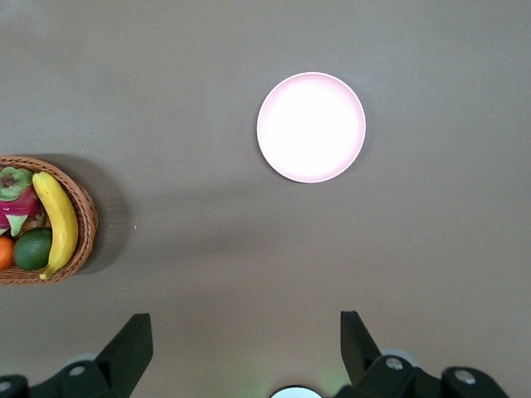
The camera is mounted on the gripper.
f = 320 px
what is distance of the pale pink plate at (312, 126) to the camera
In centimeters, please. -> 58.9 cm
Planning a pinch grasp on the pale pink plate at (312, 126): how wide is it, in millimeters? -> 197 mm
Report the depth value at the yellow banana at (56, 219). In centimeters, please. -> 56.2 cm
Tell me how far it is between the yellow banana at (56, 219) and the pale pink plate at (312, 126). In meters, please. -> 0.485 m
